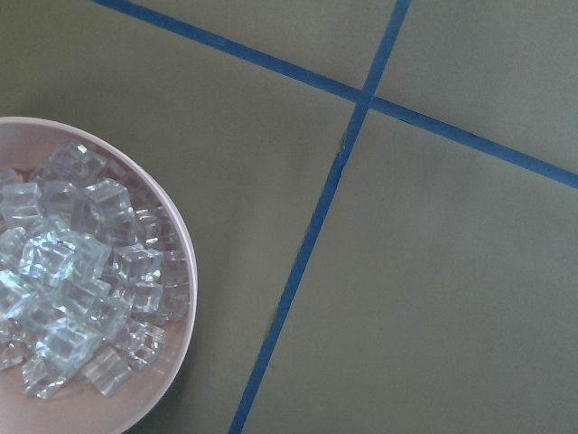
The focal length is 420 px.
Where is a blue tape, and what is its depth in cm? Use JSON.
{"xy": [522, 160], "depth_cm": 32.5}
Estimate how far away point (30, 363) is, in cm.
29.3
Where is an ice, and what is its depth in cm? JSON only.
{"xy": [105, 371], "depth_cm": 29.2}
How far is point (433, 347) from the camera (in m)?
0.337
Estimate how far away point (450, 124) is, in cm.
32.3
